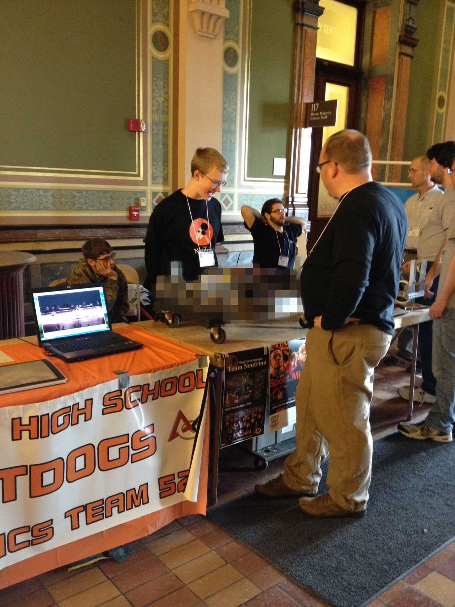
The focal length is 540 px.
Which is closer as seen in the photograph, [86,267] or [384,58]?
[86,267]

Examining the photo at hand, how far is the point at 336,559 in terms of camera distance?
1.93 m

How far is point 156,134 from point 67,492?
331 centimetres

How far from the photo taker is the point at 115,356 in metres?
1.97

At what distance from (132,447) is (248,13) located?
13.9 feet

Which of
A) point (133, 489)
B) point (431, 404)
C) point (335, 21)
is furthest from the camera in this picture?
point (335, 21)

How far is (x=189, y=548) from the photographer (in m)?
1.98

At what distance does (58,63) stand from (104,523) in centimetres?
320

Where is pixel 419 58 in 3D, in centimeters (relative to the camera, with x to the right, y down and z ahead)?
(227, -289, 633)

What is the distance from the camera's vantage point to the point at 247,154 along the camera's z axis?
4.99m

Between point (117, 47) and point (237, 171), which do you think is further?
point (237, 171)

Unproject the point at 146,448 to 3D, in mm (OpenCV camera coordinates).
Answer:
(-284, 508, 1883)

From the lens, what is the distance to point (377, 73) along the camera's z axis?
618 cm

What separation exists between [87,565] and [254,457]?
3.14 ft

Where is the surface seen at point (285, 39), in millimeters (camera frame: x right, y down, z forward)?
(544, -2484, 5051)

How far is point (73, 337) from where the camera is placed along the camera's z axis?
6.63ft

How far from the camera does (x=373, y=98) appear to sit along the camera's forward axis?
6262 mm

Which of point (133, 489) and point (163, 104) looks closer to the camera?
point (133, 489)

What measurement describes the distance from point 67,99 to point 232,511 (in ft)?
10.00

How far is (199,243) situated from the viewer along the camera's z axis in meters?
2.57

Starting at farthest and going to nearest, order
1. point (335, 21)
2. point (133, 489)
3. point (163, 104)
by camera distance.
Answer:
point (335, 21) > point (163, 104) > point (133, 489)

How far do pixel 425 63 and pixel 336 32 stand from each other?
1.25 metres

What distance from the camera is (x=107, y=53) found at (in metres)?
3.96
